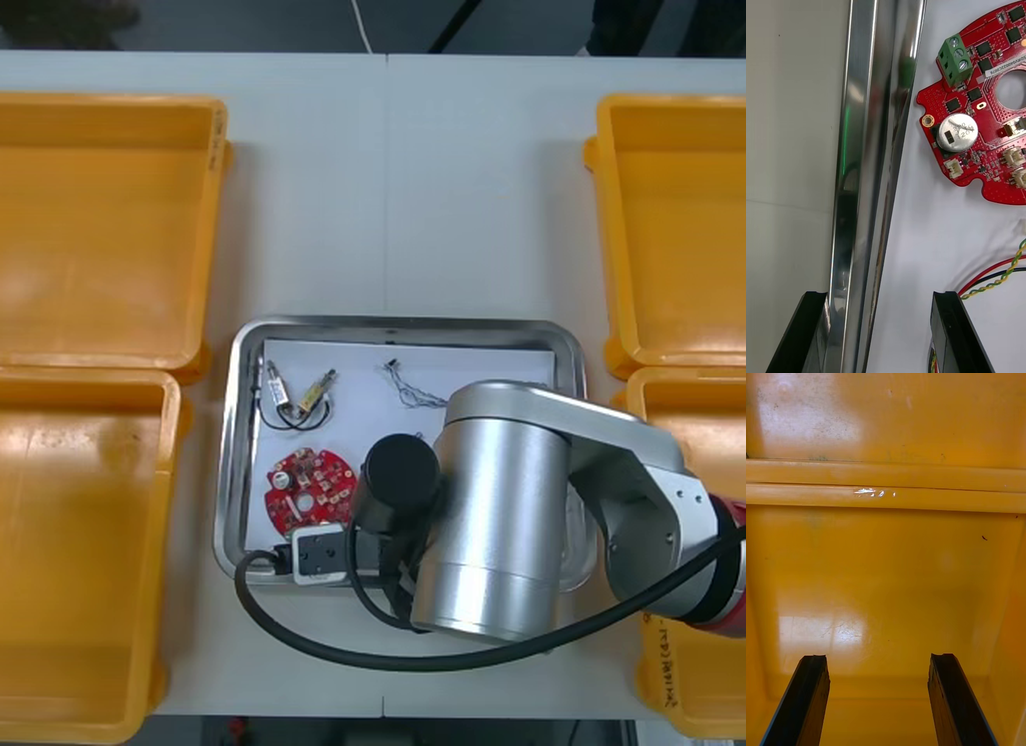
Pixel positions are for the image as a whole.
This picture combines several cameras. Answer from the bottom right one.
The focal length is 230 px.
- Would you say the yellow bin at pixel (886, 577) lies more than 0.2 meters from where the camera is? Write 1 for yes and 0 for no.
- 1
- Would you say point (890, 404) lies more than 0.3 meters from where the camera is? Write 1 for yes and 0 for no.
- 0
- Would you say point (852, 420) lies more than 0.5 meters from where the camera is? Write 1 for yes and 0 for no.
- 0
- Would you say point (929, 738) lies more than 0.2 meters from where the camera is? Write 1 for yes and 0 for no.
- 1
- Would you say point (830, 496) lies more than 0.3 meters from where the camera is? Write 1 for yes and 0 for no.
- 0
